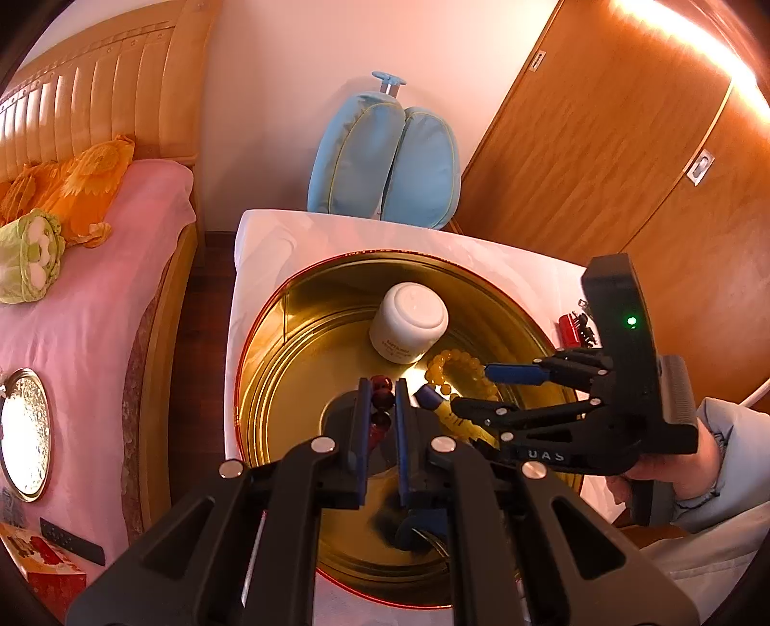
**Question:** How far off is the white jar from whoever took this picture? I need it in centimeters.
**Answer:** 23.1

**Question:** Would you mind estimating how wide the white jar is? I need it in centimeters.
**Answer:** 7.2

